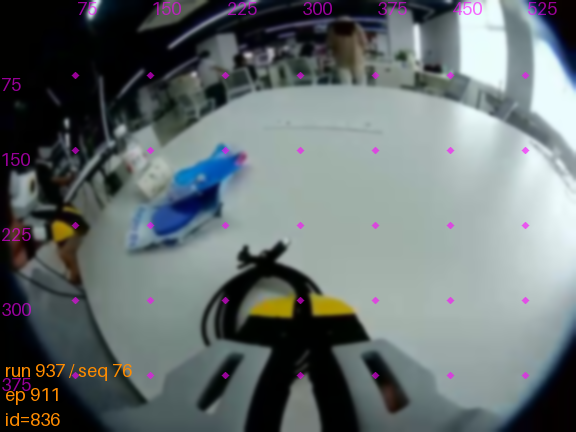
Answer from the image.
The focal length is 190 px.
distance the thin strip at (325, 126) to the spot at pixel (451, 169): 282mm
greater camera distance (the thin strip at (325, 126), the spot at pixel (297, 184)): the thin strip at (325, 126)
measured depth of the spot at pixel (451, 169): 243mm
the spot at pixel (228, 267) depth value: 190mm
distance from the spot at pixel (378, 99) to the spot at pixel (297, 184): 535mm
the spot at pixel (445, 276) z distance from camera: 138mm
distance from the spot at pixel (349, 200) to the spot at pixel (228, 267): 165mm
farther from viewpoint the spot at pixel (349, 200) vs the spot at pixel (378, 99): the spot at pixel (378, 99)
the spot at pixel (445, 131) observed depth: 342mm
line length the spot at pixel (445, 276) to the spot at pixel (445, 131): 409mm
